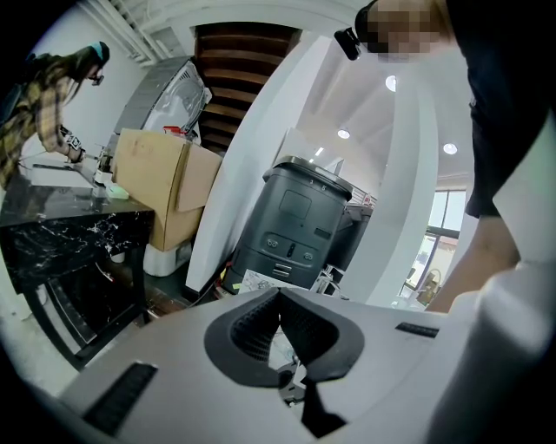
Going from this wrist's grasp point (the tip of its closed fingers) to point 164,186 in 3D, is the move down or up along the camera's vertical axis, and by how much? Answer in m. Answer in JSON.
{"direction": "up", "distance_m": 0.191}

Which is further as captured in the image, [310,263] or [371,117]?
[371,117]

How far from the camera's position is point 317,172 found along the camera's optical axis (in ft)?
2.109

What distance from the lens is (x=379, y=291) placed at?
467mm

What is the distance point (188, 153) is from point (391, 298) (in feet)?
3.496

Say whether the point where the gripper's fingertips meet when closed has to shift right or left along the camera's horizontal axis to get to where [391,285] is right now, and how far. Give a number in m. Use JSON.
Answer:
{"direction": "right", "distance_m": 0.524}

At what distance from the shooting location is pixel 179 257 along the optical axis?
919 millimetres

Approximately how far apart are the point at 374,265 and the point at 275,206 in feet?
1.903

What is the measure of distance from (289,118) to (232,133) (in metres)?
1.003

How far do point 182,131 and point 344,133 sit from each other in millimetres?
5726

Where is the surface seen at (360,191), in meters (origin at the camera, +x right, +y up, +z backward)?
(3.711, 1.454, -5.205)

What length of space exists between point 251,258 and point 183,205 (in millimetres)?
455

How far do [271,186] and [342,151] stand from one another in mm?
5548

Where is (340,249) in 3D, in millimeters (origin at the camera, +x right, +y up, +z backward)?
(523, -212, -1015)

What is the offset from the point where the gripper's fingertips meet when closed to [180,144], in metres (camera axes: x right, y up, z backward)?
(-0.338, 0.324, -0.236)

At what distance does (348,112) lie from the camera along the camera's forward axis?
3499 mm

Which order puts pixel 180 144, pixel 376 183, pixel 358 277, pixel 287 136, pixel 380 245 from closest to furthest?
pixel 180 144, pixel 380 245, pixel 358 277, pixel 287 136, pixel 376 183

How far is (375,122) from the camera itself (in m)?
3.363

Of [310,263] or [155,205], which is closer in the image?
[155,205]

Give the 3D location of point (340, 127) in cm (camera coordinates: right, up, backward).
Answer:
(249.1, 378.4, -420.6)

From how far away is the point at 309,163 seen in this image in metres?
0.640

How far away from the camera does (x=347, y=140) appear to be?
176.69 inches

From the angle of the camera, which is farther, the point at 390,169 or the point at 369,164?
the point at 369,164

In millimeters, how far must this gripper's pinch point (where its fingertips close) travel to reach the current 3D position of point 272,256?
637

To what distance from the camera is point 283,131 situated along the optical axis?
1.398 meters

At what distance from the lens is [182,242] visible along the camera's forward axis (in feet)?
1.918

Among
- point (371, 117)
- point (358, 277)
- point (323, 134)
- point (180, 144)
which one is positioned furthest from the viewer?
point (323, 134)
